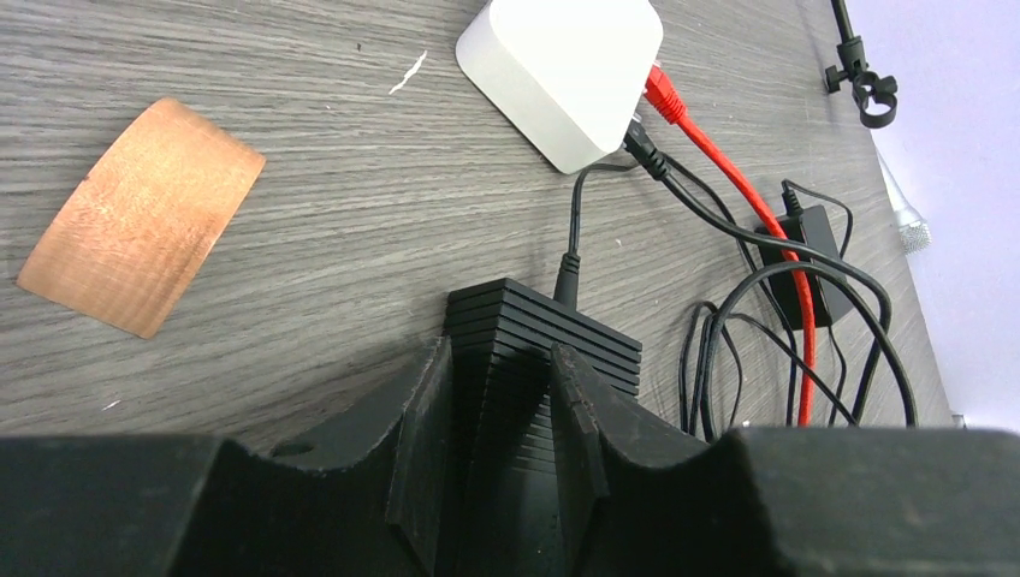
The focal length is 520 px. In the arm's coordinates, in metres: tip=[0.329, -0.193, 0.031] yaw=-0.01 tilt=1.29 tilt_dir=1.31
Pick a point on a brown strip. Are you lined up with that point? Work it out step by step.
Brown strip: at (140, 222)
Where the gripper would land, going straight down: (501, 354)
Gap right in the image ≈ -0.090 m
Gap up in the image ≈ 0.014 m
Image right, in the arm's axes = (cos(yaw), sin(yaw)) = (cos(-0.01), sin(-0.01)) = (1.000, -0.010)
Image up, in the arm's axes = (-sin(yaw), cos(yaw)) = (0.010, 1.000)
Move = gap right × image right + gap up × image up = -0.090 × (1.000, -0.010) + 0.014 × (0.010, 1.000) = (-0.090, 0.015) m
Goal = tip + move = (0.329, -0.193) + (-0.090, 0.015) = (0.239, -0.178) m
Distance to move = √((-0.090)² + 0.015²) = 0.091 m
Lined up (within 0.02 m)? 0.091 ≥ 0.02, so no
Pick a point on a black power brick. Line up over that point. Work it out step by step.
Black power brick: at (805, 225)
Where the gripper would land, going straight down: (501, 354)
Gap right in the image ≈ 0.231 m
Gap up in the image ≈ 0.109 m
Image right, in the arm's axes = (cos(yaw), sin(yaw)) = (cos(-0.01), sin(-0.01)) = (1.000, -0.010)
Image up, in the arm's axes = (-sin(yaw), cos(yaw)) = (0.010, 1.000)
Move = gap right × image right + gap up × image up = 0.231 × (1.000, -0.010) + 0.109 × (0.010, 1.000) = (0.232, 0.107) m
Goal = tip + move = (0.329, -0.193) + (0.232, 0.107) = (0.561, -0.086) m
Distance to move = √(0.232² + 0.107²) = 0.255 m
Lined up already (within 0.02 m)? 0.255 ≥ 0.02, so no
